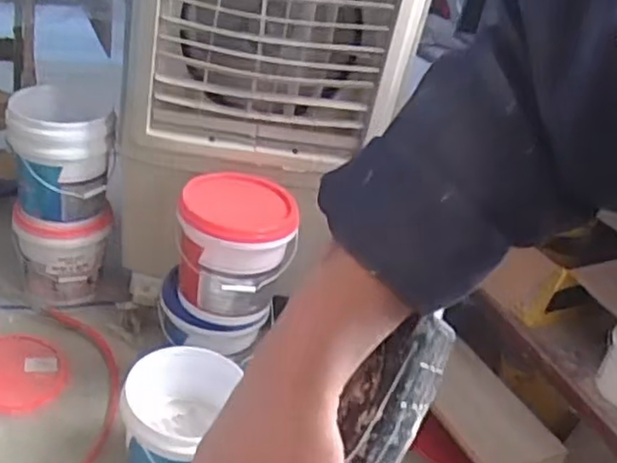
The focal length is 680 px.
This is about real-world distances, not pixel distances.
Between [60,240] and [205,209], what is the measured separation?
522mm

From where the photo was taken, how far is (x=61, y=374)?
167.0 cm

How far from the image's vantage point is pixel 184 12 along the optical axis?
4.930 ft

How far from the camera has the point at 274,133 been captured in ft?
5.547

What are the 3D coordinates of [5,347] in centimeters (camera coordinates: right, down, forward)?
(-76.7, 29.3, 164.8)

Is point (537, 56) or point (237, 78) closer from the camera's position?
point (537, 56)

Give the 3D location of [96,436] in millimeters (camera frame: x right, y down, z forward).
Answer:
(-523, 506, 1627)

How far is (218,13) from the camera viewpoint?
4.967 ft

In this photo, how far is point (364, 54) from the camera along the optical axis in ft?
5.291

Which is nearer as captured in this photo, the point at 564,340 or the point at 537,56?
the point at 537,56

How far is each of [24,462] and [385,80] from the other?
1234 mm

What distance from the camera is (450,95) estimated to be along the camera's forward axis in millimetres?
357

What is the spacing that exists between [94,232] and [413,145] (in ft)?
5.125

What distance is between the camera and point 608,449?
1623mm

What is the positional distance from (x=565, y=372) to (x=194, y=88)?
1.091 meters

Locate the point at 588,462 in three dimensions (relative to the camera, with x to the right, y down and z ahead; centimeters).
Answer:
(63.2, 52.8, 163.2)

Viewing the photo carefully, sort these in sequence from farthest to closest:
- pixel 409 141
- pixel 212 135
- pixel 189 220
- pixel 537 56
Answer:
pixel 212 135 > pixel 189 220 > pixel 409 141 > pixel 537 56

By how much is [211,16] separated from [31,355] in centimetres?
94.7

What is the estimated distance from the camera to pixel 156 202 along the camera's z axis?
1.716 metres

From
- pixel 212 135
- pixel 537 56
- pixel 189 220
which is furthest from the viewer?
pixel 212 135

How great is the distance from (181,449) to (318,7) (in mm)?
991

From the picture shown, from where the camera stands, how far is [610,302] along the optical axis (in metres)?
1.687

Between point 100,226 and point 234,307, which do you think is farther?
point 100,226
